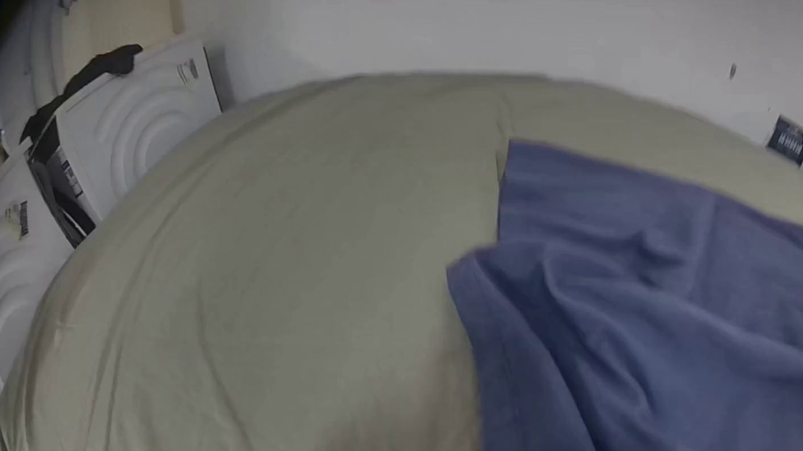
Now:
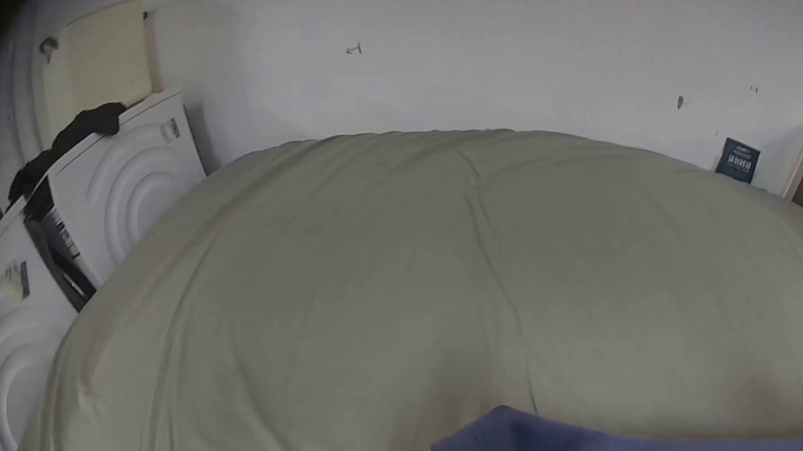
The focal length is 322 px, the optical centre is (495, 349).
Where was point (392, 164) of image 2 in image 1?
[414, 96]
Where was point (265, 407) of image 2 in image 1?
[211, 372]
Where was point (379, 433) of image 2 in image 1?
[356, 422]
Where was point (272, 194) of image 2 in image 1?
[273, 127]
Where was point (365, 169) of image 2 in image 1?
[382, 100]
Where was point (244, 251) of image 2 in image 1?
[229, 183]
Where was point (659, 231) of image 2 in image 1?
[727, 192]
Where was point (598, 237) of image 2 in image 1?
[663, 184]
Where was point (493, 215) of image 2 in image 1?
[534, 146]
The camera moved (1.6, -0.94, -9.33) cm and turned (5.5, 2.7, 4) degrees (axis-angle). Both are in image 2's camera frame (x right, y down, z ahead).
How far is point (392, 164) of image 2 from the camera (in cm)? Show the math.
In image 1: (414, 96)
Lens distortion: too large to triangulate
Depth by eye ≈ 54.8 cm
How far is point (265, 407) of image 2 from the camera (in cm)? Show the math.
In image 1: (211, 372)
Lens distortion: too large to triangulate
Depth by eye ≈ 23.8 cm
